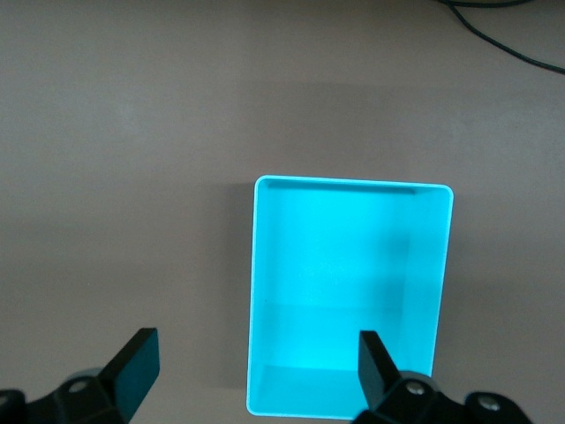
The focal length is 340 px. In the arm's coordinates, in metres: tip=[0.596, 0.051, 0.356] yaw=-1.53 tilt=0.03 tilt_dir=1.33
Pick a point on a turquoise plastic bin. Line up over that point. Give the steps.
Turquoise plastic bin: pixel (350, 252)
Spot straight below the gripper: (281, 227)
Gap right in the picture ~ 0.103 m
Gap up in the picture ~ -0.039 m
Picture right, in the arm's axes = (cos(yaw), sin(yaw)) = (cos(-1.53), sin(-1.53)) = (0.041, -0.999)
Picture up, in the arm's axes = (-sin(yaw), cos(yaw)) = (0.999, 0.041)
Move = gap right * picture right + gap up * picture up = 0.103 * (0.041, -0.999) + (-0.039) * (0.999, 0.041) = (-0.035, -0.104) m
Target = tip + move = (0.596, 0.051) + (-0.035, -0.104) = (0.561, -0.053) m
Distance to move = sqrt((-0.035)**2 + (-0.104)**2) = 0.110 m
Already lined up (within 0.02 m)? 0.110 >= 0.02, so no
